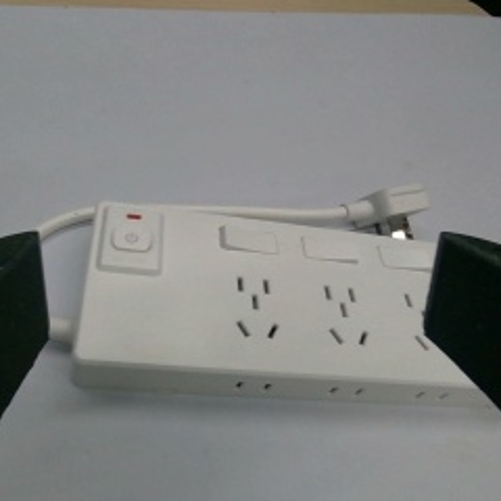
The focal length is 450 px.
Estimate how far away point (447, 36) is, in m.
0.509
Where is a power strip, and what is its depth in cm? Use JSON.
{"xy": [239, 307], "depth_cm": 20.6}
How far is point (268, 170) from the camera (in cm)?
30.6
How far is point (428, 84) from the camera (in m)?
0.428
